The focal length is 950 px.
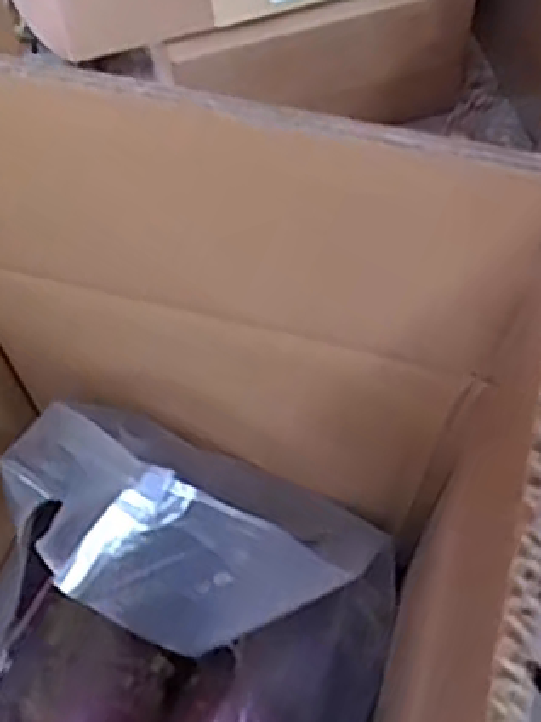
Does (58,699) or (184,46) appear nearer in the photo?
(58,699)

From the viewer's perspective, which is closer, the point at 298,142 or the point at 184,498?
the point at 298,142

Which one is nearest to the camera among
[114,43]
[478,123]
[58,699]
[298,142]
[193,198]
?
[298,142]

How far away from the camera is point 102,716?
0.38 m

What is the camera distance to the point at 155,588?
11.60 inches

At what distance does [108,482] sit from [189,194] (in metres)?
0.09

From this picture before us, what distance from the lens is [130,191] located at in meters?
0.27

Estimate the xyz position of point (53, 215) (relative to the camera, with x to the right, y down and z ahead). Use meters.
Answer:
(-0.067, -0.045, 0.291)

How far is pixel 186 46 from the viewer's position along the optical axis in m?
0.73

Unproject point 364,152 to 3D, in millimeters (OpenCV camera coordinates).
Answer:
(23, -50, 229)

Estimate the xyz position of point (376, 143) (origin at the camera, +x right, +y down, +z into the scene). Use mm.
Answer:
(25, -52, 226)

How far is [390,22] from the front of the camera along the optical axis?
2.468 ft

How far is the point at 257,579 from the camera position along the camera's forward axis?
30.8 centimetres

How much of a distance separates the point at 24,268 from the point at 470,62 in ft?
2.23

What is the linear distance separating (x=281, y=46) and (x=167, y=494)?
553mm

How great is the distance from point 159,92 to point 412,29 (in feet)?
1.91

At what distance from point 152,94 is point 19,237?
0.10 meters

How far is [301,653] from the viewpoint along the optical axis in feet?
1.31

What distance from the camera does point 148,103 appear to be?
0.762 feet

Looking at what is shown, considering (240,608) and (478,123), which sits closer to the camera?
(240,608)

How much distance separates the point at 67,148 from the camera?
10.18 inches

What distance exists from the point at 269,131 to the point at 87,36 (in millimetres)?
537

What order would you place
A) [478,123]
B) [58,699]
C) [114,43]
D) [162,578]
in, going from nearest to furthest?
[162,578] → [58,699] → [114,43] → [478,123]
